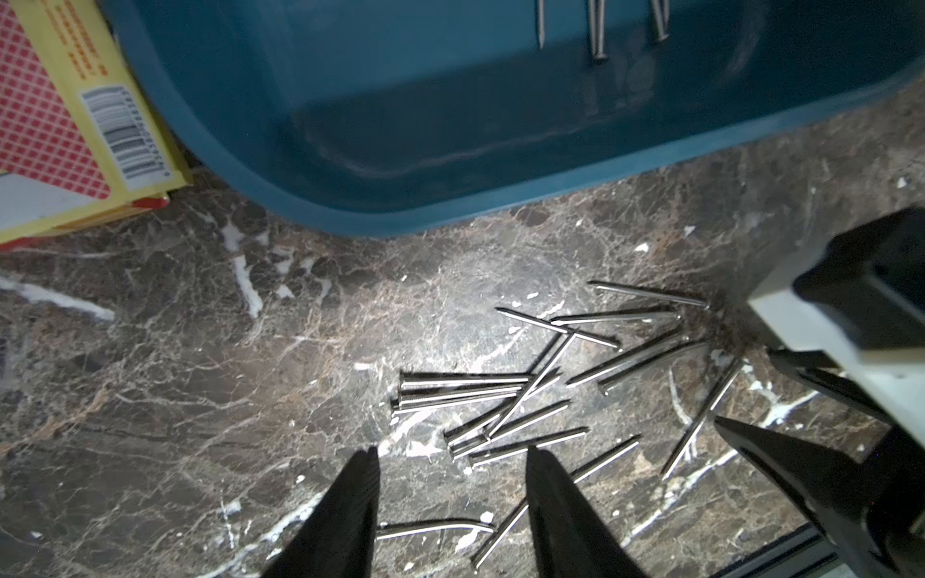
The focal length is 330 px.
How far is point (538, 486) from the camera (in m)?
0.08
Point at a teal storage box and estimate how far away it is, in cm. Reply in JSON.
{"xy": [450, 100], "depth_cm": 13.6}
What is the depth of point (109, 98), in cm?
10.3
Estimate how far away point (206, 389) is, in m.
0.15
